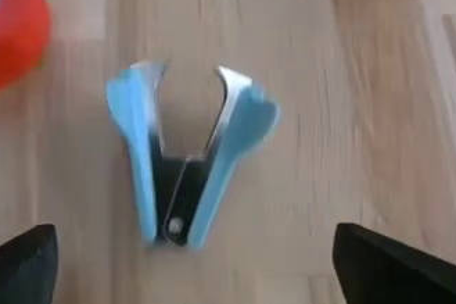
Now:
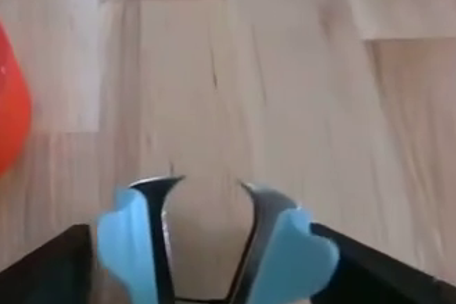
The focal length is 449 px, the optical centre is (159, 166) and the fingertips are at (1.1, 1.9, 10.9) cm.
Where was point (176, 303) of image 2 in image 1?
[163, 158]
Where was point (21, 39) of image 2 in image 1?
out of view
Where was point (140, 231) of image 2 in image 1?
[137, 97]
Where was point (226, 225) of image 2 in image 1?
[204, 112]
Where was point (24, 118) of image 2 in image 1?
[45, 26]
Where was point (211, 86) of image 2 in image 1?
[196, 7]
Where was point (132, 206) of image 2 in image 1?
[131, 78]
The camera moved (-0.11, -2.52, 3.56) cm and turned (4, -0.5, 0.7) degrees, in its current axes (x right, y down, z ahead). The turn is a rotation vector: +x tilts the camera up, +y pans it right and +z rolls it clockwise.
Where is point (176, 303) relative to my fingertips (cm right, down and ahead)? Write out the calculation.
Match in image 1: (163, 158)
Lens distortion: small
With the camera's turn undone = (163, 158) rotated by (-4, 0.5, -0.7) degrees = (167, 189)
Parallax in y = 189 - 303 = -114 px
Pixels from centre = 189 - 166 = 23 px
Depth = (focal length * move down - pixels from centre * move ahead) / parallax = (449 * (-2.52) - 23 * 3.56) / (-114) = (-1131.48 - 81.88) / (-114) = -1213.36 / (-114) = 10.6 cm
Right of the camera = (x - centre x) * depth / focal length = (176 - 159) * 10.6 / 449 = 0.4 cm
Down from the camera = (y - centre y) * depth / focal length = (303 - 166) * 10.6 / 449 = 3.2 cm
Offset = (right, down, depth) - fingertips = (0.4, 3.2, 10.6) - (1.1, 1.9, 10.9) = (-0.7, 1.3, -0.3) cm
Between the fingers? maybe
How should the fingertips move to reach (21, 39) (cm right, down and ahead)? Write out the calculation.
Match in image 1: out of view, so can't triangulate
Depth by eye ~ 14.9 cm
Right of the camera = (x - centre x) * depth / focal length = (21 - 159) * 14.9 / 449 = -4.6 cm
Down from the camera = (y - centre y) * depth / focal length = (39 - 166) * 14.9 / 449 = -4.2 cm
Offset = (right, down, depth) - fingertips = (-4.6, -4.2, 14.9) - (1.1, 1.9, 10.9) = (-5.7, -6.1, 4.0) cm
Between the fingers? no
